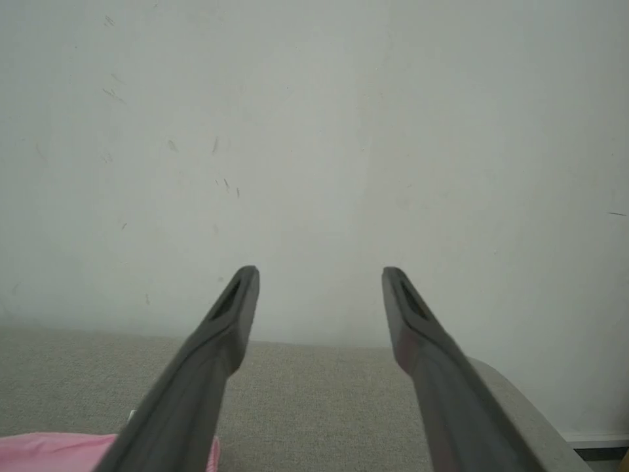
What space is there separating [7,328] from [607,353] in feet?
3.320

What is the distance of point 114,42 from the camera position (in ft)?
1.400

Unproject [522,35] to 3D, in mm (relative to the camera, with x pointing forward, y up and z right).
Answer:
(427, 278, 288)

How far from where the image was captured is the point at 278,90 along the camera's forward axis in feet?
1.484

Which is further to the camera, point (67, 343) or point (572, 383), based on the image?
point (572, 383)

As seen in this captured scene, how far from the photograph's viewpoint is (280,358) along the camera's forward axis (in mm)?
433

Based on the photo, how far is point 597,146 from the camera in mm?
474

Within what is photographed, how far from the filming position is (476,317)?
0.589 meters

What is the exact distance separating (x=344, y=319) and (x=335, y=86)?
39.3 centimetres

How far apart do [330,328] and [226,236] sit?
0.254 metres

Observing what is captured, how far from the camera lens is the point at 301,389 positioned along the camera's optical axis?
37.4 centimetres

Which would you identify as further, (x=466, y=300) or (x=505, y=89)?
(x=466, y=300)

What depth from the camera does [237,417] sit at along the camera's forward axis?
321mm

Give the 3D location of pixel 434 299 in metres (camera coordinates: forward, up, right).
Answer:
(0.580, -0.115, 0.217)

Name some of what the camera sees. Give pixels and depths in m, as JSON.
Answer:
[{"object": "pale wall", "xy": [324, 131], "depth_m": 0.472}]

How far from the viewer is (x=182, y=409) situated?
0.203 feet

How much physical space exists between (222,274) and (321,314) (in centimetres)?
19.0

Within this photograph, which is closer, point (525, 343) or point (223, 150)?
point (223, 150)
